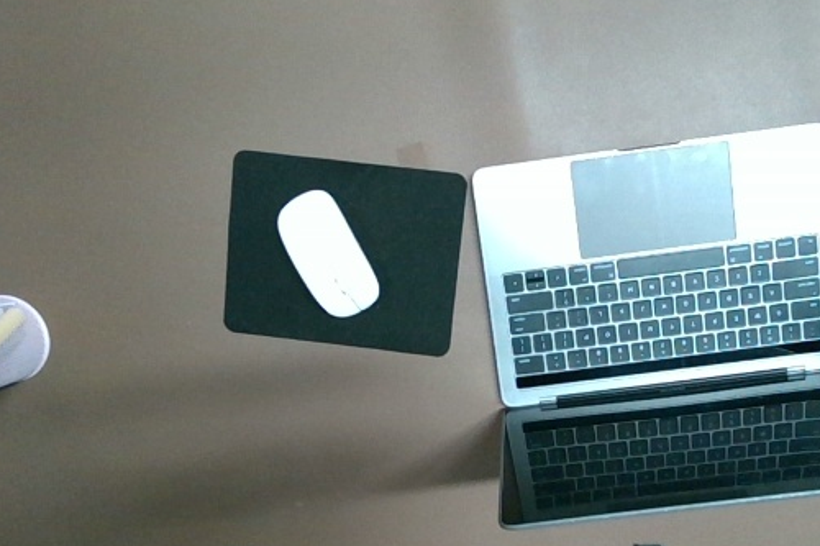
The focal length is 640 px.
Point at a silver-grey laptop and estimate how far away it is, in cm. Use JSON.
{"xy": [656, 269], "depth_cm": 55.1}
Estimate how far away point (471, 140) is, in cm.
54.7
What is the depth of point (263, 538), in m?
0.602
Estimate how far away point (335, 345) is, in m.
0.575
